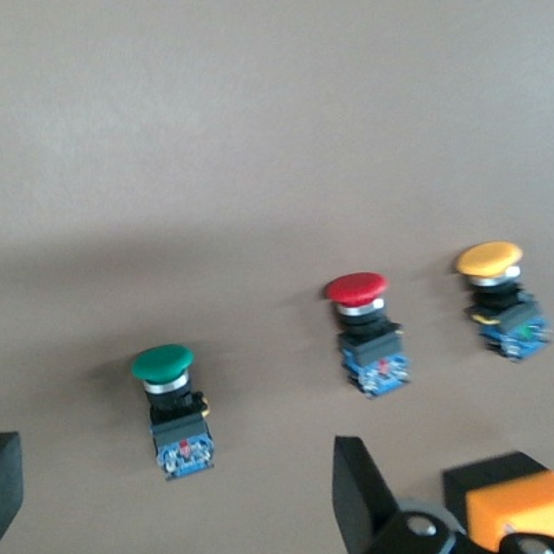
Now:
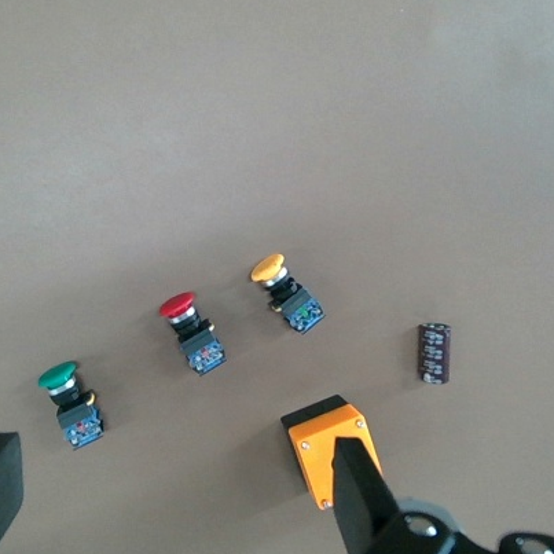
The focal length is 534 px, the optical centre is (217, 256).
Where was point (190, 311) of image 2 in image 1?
[377, 303]
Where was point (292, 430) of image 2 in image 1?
[474, 497]
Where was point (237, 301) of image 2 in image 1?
[425, 298]
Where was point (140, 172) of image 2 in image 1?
[340, 82]
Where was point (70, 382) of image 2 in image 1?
[182, 380]
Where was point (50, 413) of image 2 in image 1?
[137, 417]
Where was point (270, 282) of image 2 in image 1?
[488, 281]
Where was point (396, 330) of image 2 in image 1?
out of view
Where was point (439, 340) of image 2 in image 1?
out of view
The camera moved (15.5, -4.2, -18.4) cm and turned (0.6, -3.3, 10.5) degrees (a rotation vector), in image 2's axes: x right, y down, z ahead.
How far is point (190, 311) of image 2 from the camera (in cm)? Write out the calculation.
Same point in image 1: (377, 303)
Lens distortion: small
Corrected for the turn = (377, 303) rotated by (-0.6, 3.3, -10.5) degrees = (418, 276)
Shift in x = 418 - 190 = 228 px
Pixels from centre = 418 - 217 = 201 px
Depth = (focal length × move right - pixels from centre × move ahead) / shift = (534 × 15.5 - 201 × (-18.4)) / 228 = (8277 - (-3698.4)) / 228 = 11975.4 / 228 = 52.5 cm
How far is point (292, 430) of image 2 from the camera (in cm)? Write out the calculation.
Same point in image 1: (474, 497)
Lens distortion: small
Corrected for the turn = (474, 497) rotated by (-0.6, 3.3, -10.5) degrees = (556, 456)
Shift in x = 556 - 292 = 264 px
Pixels from centre = 556 - 217 = 339 px
Depth = (focal length × move right - pixels from centre × move ahead) / shift = (534 × 15.5 - 339 × (-18.4)) / 264 = (8277 - (-6237.6)) / 264 = 14514.6 / 264 = 55.0 cm
